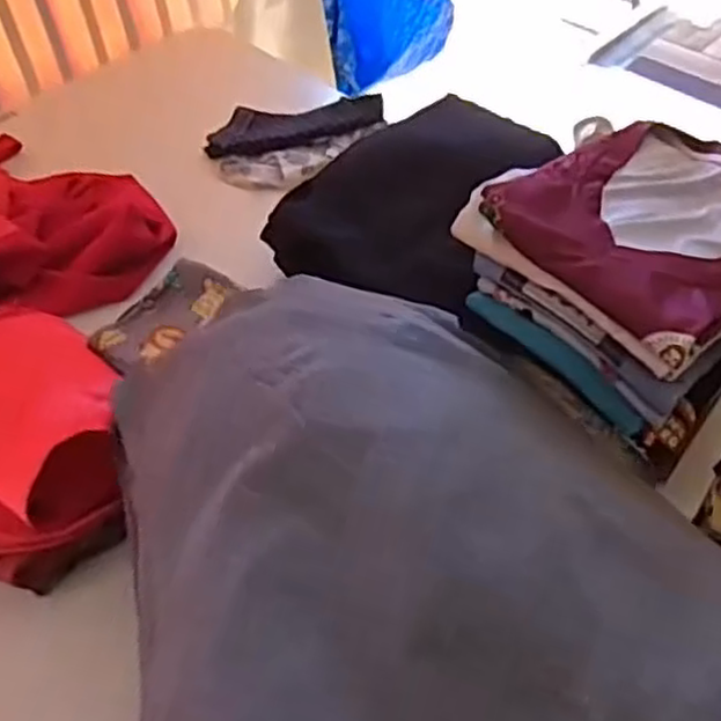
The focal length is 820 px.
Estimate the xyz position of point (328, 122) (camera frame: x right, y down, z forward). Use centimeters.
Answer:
(-4.0, -30.8, 104.8)

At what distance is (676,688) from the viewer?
0.464 m

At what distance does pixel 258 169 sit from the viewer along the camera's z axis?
1037 millimetres

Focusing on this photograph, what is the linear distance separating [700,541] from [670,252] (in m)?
0.214

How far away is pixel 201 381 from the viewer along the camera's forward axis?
0.620m

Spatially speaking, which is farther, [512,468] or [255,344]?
[255,344]

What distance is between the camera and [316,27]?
1.466 m

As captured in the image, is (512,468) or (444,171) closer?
(512,468)

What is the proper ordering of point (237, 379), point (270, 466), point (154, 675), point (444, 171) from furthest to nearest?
point (444, 171) → point (237, 379) → point (270, 466) → point (154, 675)

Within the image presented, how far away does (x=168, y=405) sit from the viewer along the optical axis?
619 mm

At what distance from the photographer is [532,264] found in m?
0.650

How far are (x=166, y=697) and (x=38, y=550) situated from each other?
24.9 centimetres

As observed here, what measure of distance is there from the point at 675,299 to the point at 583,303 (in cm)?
6.8

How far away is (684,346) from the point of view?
0.567 m

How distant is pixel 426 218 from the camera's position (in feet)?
2.726

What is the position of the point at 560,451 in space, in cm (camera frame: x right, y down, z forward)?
(14.2, 6.3, 57.4)

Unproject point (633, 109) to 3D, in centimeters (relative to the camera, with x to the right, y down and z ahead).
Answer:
(77.4, -71.2, 224.1)

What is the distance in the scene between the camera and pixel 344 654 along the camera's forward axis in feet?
1.521

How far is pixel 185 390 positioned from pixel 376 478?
17.1 cm

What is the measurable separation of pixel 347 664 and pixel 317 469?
0.125m

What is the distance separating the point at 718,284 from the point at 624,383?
103 millimetres

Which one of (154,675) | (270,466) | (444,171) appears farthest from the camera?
(444,171)
